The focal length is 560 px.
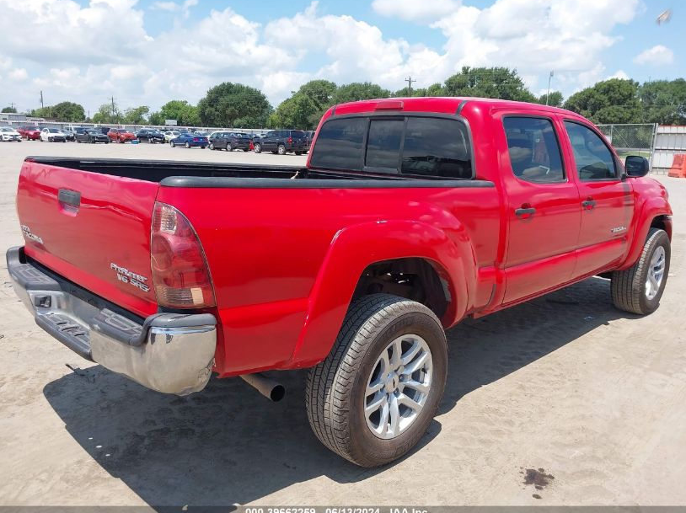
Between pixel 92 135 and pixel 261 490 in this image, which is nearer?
pixel 261 490

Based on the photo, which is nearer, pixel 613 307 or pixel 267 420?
pixel 267 420

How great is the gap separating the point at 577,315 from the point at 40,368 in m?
4.77

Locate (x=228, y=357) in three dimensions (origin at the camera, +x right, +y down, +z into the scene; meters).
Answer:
(-0.48, 0.42, 2.36)

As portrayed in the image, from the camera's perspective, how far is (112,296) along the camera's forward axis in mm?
2651

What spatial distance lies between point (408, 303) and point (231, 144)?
4115cm

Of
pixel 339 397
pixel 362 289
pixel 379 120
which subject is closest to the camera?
pixel 339 397

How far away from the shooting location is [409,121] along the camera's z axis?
402 centimetres

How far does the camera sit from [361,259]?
2.72 metres

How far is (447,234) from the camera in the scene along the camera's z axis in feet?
10.4

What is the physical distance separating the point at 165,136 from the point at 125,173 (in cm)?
5795

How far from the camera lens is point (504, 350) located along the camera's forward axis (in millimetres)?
4675

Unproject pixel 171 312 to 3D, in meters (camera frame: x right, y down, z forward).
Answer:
(-0.69, 0.23, 2.27)

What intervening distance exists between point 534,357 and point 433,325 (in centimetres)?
183

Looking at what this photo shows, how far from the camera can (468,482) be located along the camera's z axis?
9.49 feet

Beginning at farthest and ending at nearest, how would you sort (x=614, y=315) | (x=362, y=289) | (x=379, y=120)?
(x=614, y=315) > (x=379, y=120) > (x=362, y=289)

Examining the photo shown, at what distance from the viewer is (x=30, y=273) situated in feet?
10.7

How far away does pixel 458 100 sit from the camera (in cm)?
380

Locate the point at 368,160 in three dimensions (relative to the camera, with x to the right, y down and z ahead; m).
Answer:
(0.20, -0.74, 4.33)

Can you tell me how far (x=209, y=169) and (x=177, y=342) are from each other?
8.34ft

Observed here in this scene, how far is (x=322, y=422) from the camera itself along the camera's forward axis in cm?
275

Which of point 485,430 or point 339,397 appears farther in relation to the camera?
point 485,430

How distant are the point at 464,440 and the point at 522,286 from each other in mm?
1175
